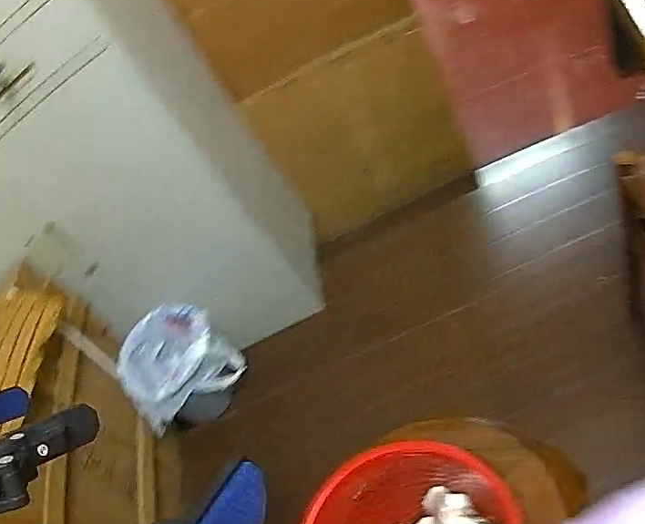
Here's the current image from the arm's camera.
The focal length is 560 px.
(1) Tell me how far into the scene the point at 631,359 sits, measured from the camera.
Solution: 0.95 m.
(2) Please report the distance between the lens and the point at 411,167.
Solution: 1.63 m.
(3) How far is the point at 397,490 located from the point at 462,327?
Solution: 0.73 m.
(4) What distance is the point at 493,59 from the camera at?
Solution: 2.23 m.
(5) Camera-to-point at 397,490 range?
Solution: 0.53 m.
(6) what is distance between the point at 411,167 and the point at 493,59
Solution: 0.96 m.
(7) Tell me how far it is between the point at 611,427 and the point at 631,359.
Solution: 0.15 m.
